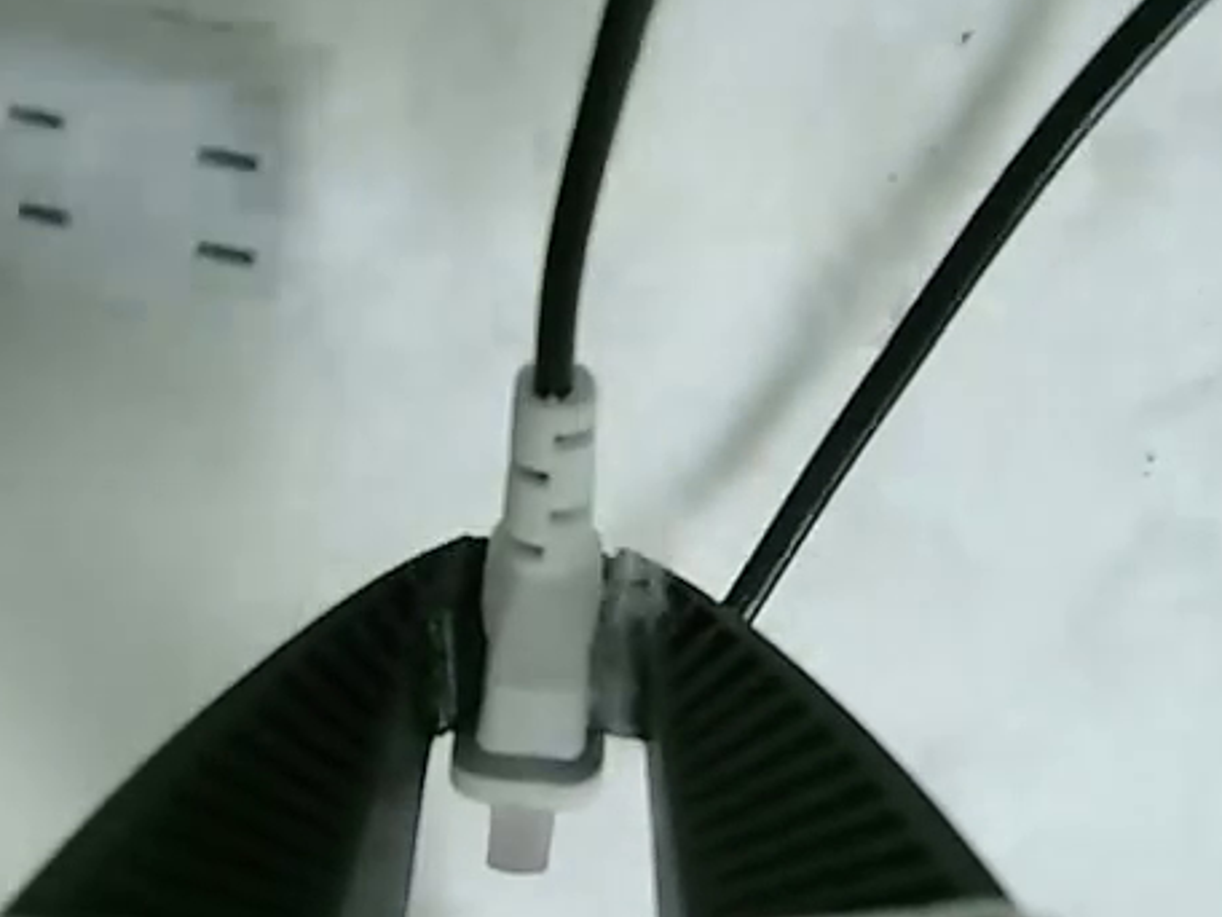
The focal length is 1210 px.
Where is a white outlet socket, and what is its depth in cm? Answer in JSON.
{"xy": [79, 140], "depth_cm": 14.0}
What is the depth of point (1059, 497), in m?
0.181
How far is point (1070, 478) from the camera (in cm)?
17.9
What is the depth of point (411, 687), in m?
0.110
